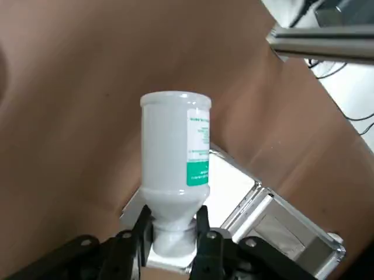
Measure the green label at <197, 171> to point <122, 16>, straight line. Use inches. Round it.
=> 13 in
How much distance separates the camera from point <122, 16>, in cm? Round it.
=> 35 cm
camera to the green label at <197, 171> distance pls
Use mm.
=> 131 mm
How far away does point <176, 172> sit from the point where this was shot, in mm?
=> 128 mm
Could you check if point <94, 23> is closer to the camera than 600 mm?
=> yes
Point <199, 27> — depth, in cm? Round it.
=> 40 cm
